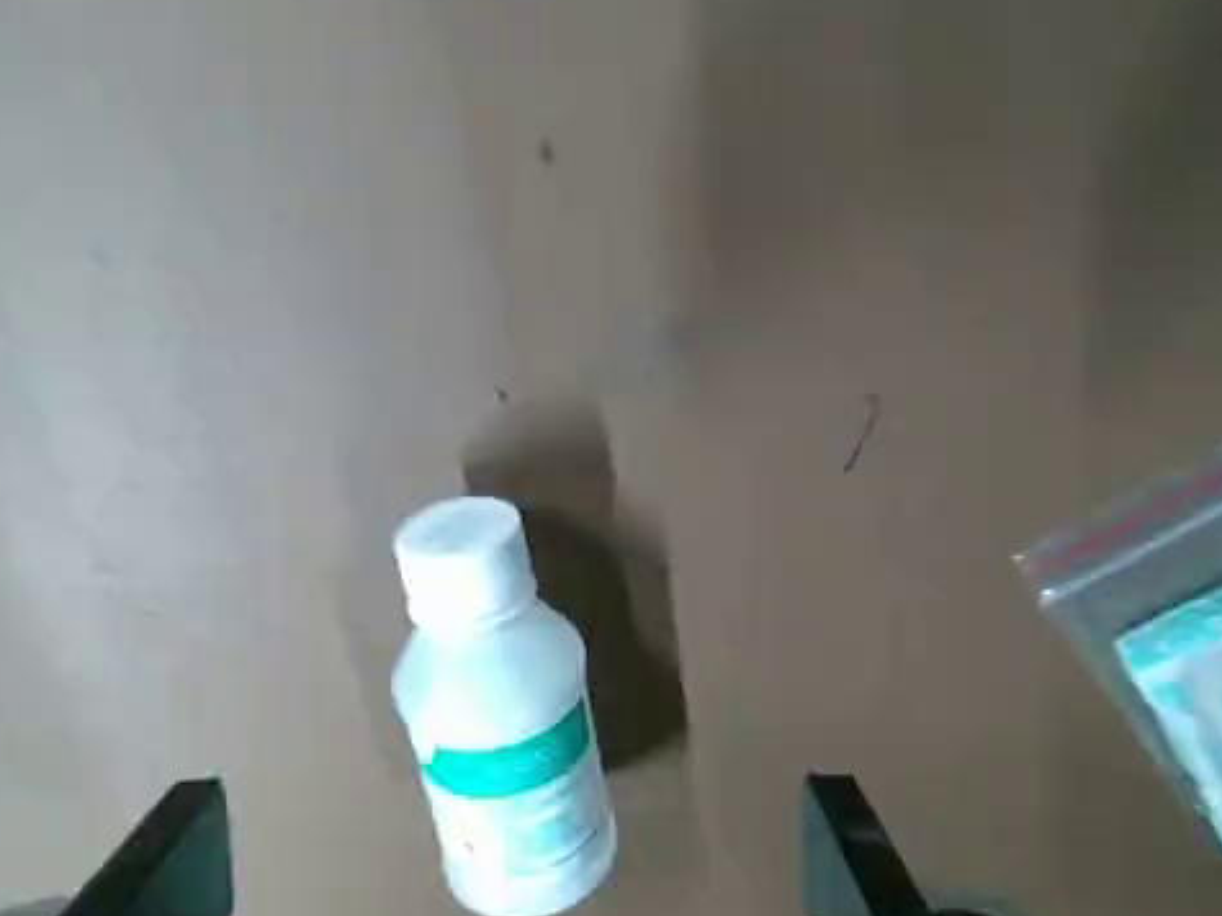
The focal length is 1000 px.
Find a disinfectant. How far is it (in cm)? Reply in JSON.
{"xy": [492, 714], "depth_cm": 22.3}
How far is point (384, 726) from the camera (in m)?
0.277
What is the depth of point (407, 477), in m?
0.245
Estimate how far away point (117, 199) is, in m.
0.219
